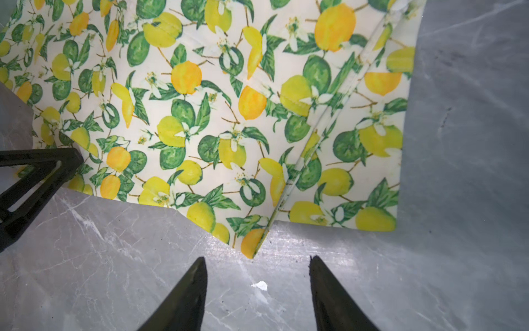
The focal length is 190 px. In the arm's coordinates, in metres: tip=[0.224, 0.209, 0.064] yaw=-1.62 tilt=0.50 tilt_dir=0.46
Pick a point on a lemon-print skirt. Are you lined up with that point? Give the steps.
Lemon-print skirt: pixel (228, 111)
Where the gripper would land: (277, 228)
Offset right in the picture ≈ -0.034 m
Offset up in the picture ≈ 0.084 m
Picture right, in the arm's axes = (cos(yaw), sin(yaw)) = (cos(-1.62), sin(-1.62)) = (-0.049, -0.999)
Picture up, in the arm's axes = (-sin(yaw), cos(yaw)) = (0.999, -0.049)
Move = offset right × picture right + offset up × picture up = -0.034 × (-0.049, -0.999) + 0.084 × (0.999, -0.049) = (0.086, 0.030) m
New position = tip + move = (0.224, 0.209) + (0.086, 0.030) = (0.310, 0.239) m
Length of the move = √(0.086² + 0.030²) = 0.091 m
Lined up (within 0.02 m)? 0.091 ≥ 0.02, so no
